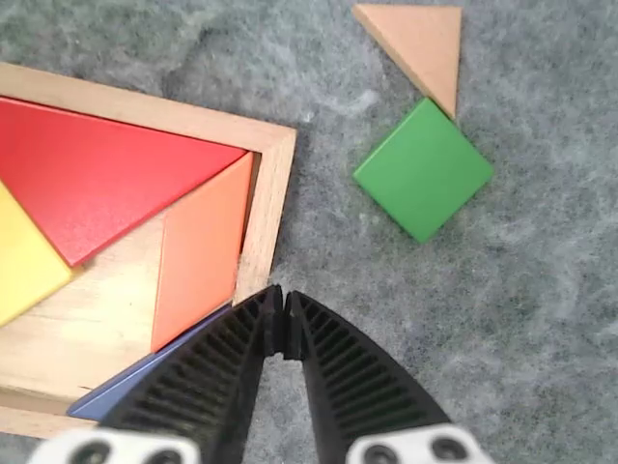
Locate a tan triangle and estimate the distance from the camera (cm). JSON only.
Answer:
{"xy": [415, 39], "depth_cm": 14.2}

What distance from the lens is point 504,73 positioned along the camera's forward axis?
0.504ft

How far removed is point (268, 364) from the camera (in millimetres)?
164

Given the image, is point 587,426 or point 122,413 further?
point 587,426

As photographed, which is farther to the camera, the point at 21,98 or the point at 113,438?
the point at 21,98

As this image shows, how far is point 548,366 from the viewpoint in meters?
0.170

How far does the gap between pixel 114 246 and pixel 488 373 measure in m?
0.146

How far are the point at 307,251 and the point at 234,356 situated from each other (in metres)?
0.064

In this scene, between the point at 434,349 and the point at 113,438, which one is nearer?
the point at 113,438

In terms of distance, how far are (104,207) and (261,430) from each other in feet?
0.328

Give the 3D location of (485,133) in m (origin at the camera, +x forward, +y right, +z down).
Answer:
(0.156, 0.064, -0.033)

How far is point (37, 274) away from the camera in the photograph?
0.143m

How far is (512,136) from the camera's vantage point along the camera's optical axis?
157 mm

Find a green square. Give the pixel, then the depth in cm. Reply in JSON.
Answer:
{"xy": [423, 170], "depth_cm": 14.9}

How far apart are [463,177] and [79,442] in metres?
0.131

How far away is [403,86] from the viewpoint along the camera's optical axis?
0.497 ft

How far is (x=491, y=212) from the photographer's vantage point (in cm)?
16.0

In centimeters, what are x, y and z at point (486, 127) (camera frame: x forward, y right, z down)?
(15.6, 6.4, -3.5)

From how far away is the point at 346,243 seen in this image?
0.522ft
